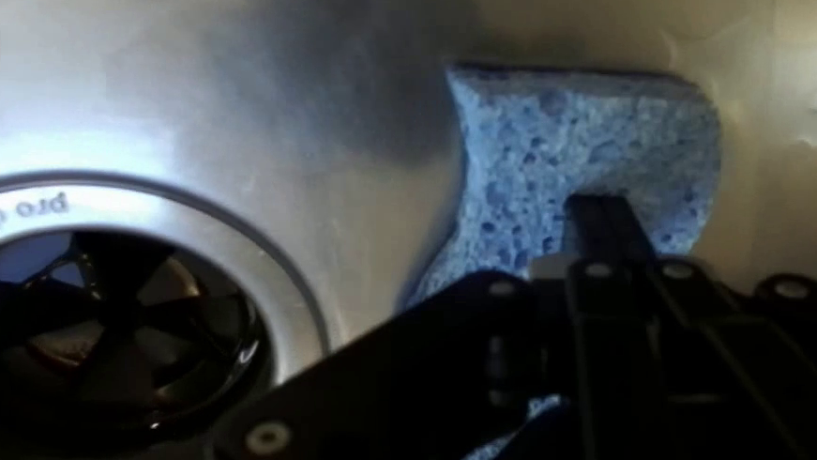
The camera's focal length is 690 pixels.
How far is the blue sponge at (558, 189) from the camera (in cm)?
17.9
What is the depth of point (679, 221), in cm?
18.0
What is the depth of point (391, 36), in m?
0.156
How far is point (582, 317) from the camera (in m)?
0.105
